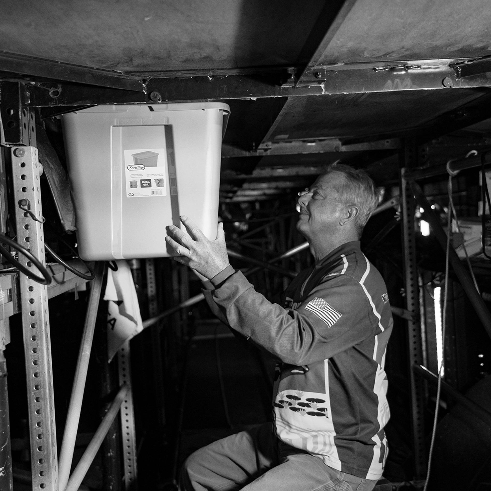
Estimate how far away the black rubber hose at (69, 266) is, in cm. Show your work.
Edge pixels: (45, 248), (94, 273)
True size ~ 17.8 cm
Size in the image = sqrt((94 - 45)**2 + (273 - 248)**2) = 55 px
Focal length ~ 420 px
Distance = focal length * true size / size in the image = 420 * 17.8 / 55 = 135.9 cm
